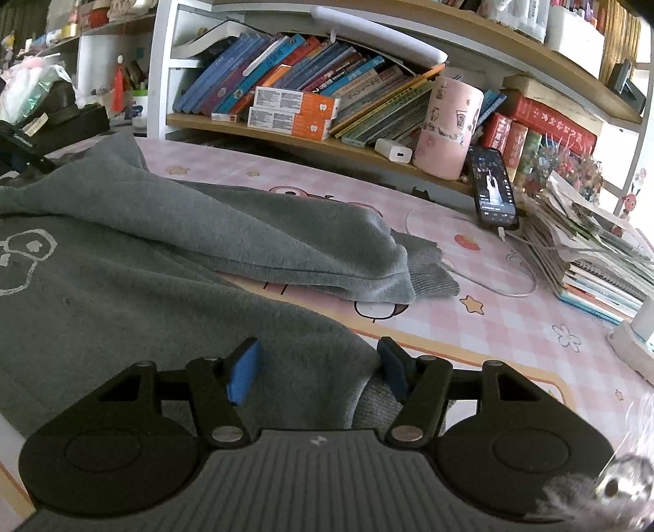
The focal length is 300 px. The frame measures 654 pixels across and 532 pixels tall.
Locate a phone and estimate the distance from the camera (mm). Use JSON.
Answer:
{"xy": [495, 186], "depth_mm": 418}

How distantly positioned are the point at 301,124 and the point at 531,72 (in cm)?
46.0

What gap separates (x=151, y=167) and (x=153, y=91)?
24.0 centimetres

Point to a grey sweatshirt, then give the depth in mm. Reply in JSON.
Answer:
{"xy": [122, 286], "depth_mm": 156}

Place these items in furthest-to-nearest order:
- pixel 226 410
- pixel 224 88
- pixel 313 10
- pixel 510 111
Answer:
pixel 224 88
pixel 510 111
pixel 313 10
pixel 226 410

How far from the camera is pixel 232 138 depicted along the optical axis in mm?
567

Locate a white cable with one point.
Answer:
[511,294]

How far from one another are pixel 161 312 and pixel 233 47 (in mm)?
583

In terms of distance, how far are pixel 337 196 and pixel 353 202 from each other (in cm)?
2.4

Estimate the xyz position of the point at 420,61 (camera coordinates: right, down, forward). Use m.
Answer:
(0.168, -0.339, 0.387)

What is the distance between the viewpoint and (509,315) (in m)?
0.243

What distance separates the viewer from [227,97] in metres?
0.527

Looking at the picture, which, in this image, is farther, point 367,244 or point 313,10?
point 313,10

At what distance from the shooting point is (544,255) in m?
0.335

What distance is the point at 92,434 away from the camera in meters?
0.045

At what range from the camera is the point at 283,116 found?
0.476 metres

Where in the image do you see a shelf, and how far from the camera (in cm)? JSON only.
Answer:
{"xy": [310, 141], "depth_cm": 48.2}

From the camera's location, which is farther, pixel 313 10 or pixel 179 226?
pixel 313 10

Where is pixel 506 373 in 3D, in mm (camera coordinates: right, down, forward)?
(55, 29, 73)

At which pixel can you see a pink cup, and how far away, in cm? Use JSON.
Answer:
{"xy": [447, 127], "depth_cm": 39.6}

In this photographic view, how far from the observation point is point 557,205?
1.017ft

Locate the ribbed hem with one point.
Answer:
[376, 402]

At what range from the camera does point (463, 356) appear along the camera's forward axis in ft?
0.631
